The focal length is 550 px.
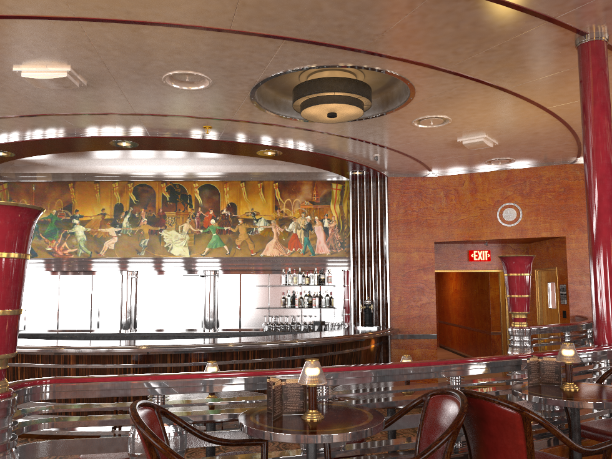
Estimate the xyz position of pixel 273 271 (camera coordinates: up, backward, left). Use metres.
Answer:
(-0.74, -9.64, 0.56)

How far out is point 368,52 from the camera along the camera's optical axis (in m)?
4.55

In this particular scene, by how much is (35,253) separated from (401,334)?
6329 mm

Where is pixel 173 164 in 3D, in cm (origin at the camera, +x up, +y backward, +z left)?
(111, -948, 226)

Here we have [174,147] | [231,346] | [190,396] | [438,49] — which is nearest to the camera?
[190,396]

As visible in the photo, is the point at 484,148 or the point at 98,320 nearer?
the point at 484,148

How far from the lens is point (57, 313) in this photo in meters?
9.53

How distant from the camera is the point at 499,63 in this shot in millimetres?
4792

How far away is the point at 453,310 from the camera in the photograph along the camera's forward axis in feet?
47.2

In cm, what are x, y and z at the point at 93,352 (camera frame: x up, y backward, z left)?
(-136, -612, 235)

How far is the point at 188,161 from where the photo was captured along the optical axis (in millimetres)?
9258

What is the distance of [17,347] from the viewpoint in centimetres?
633

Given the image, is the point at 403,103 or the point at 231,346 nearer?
the point at 403,103

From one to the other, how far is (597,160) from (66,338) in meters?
8.17

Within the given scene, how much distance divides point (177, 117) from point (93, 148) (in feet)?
5.93

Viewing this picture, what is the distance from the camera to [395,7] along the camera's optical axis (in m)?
3.83

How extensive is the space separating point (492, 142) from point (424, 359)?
374 cm

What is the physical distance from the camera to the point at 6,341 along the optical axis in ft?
7.22

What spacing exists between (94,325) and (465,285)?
27.7ft

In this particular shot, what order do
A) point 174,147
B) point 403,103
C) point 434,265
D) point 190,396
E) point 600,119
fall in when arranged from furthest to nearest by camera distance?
point 434,265, point 174,147, point 403,103, point 600,119, point 190,396

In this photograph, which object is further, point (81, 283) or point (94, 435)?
point (81, 283)

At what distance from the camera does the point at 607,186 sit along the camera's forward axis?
411 centimetres

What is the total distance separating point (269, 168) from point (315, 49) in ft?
16.9
